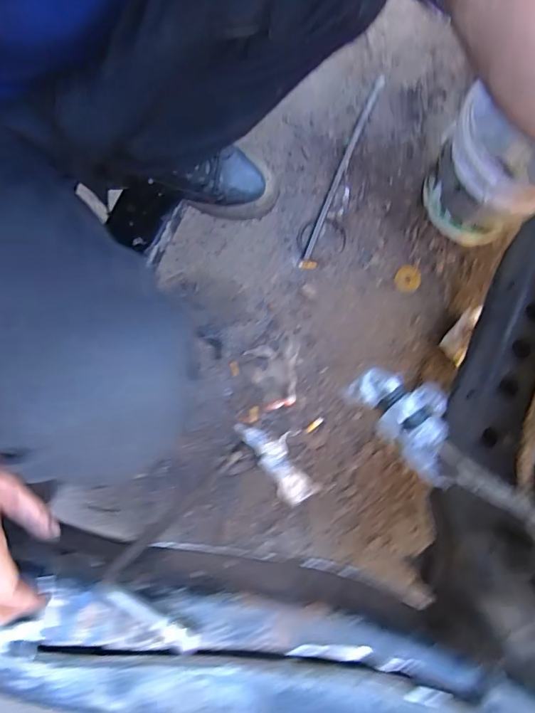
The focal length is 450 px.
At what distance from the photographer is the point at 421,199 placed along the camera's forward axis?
1062 mm

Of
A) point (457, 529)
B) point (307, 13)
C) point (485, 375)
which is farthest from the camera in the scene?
point (485, 375)

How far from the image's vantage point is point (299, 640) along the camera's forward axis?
397 millimetres

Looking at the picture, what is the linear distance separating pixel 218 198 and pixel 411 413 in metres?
0.384

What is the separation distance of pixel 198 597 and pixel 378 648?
16.5 cm

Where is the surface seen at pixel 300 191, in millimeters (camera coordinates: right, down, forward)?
(79, -395, 1084)

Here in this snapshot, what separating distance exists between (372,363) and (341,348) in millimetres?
77

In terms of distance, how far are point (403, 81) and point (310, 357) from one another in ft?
2.408

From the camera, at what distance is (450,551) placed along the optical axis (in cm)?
55.2

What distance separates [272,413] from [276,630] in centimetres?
59.3

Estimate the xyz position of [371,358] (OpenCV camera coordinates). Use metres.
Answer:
(0.232, 0.006, 1.012)

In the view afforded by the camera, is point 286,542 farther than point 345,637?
Yes

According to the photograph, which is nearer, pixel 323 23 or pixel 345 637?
pixel 323 23

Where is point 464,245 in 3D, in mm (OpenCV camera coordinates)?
(461, -260, 1054)

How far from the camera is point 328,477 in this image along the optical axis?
98.4 cm

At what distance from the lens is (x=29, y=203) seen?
1.033ft

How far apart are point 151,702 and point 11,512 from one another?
21.4cm

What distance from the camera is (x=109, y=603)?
1.354 ft

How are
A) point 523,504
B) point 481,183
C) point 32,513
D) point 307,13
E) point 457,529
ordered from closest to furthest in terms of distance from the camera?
point 307,13 → point 32,513 → point 523,504 → point 457,529 → point 481,183

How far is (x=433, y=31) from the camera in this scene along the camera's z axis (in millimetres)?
1134

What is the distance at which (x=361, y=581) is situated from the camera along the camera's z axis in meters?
0.529

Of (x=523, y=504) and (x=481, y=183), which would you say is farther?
(x=481, y=183)

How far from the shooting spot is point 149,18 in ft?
1.089
